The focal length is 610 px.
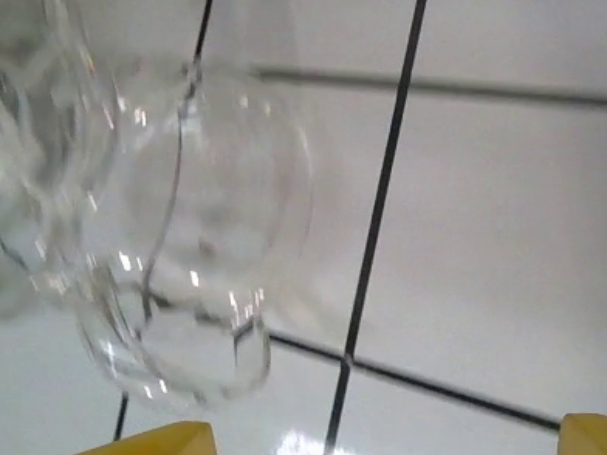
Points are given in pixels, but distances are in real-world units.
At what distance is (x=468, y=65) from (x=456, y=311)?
83 millimetres

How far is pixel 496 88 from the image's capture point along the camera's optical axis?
0.646 ft

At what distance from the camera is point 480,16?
0.664ft

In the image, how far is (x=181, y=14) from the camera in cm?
27.6

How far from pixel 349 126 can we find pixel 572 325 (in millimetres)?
105

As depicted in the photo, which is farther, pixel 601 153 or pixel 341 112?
pixel 341 112

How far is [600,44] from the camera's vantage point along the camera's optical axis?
0.593ft

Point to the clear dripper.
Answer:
(110, 201)

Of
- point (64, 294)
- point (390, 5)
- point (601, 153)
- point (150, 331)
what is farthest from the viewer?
point (64, 294)

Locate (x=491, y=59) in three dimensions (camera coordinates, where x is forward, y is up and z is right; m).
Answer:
(0.199, 0.056, 0.063)

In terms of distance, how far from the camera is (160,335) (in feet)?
0.861

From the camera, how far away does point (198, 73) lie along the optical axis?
0.267 m

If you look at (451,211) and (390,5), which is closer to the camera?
(451,211)

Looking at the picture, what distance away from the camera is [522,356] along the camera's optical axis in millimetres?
184

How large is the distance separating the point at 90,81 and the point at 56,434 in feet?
0.539

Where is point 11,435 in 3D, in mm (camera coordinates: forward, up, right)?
(306, -99, -138)

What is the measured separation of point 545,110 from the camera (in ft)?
0.616

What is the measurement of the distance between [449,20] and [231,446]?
0.580ft
